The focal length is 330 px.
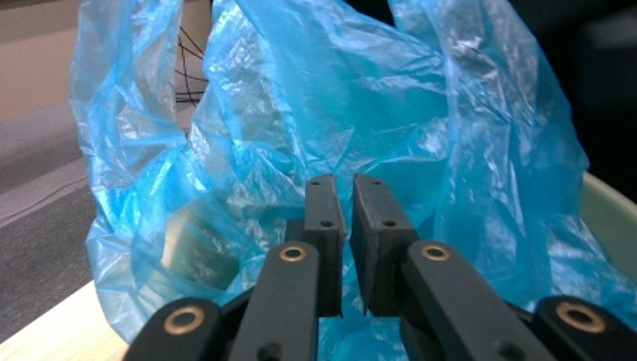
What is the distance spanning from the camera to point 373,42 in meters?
0.166

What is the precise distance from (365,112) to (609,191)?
0.135 m

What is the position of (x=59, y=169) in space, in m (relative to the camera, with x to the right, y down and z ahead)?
(-1.132, -0.051, 1.412)

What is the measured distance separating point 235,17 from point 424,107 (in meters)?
0.113

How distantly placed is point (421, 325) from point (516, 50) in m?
0.128

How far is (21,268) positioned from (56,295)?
0.183m

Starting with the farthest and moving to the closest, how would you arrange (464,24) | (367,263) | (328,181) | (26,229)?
1. (26,229)
2. (464,24)
3. (328,181)
4. (367,263)

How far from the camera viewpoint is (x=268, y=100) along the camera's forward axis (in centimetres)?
17.2

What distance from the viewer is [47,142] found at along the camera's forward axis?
5.100ft

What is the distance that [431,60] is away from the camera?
158mm

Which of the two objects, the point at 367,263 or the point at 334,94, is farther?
the point at 334,94

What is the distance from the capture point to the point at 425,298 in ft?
0.211

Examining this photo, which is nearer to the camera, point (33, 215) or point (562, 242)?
point (562, 242)

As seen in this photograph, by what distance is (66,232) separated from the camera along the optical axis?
116.0cm

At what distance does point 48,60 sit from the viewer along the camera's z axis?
1.141m

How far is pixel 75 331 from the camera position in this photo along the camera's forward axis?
0.981 feet

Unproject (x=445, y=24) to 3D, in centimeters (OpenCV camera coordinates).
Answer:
(6.0, -7.4, 15.3)
